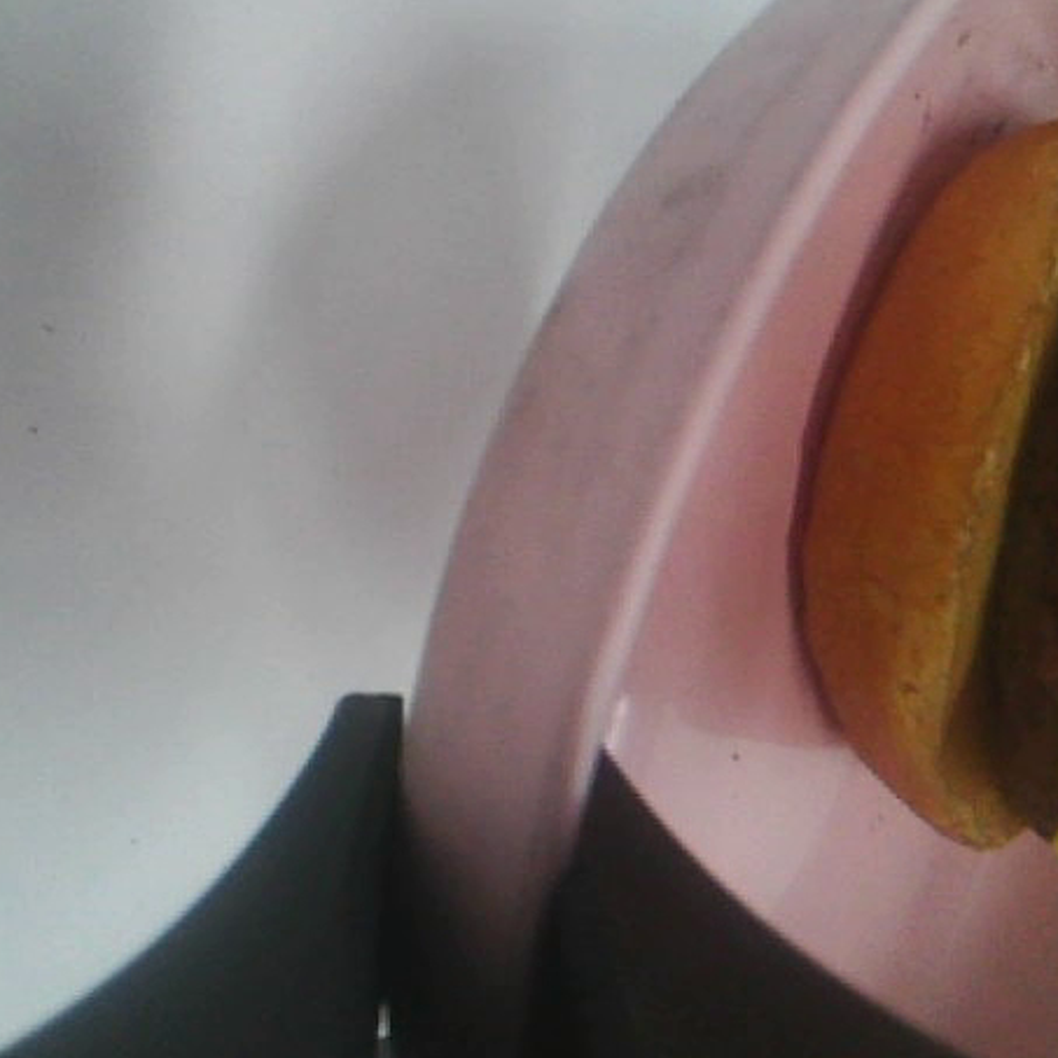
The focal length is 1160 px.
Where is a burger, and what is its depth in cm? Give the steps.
Location: (975, 472)
Opposite edges: (944, 832), (1056, 122)
Size in the image = sqrt((1056 - 944)^2 + (832 - 122)^2) = 719 px
Physical size ≈ 8.8 cm
Distance from the camera = focal length * physical size / size in the image = 1160 * 8.8 / 719 = 14.2 cm
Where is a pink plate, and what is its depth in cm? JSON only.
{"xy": [519, 566], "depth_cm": 8.2}
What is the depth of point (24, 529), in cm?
17.6
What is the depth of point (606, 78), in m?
0.240
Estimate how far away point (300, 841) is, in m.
0.086
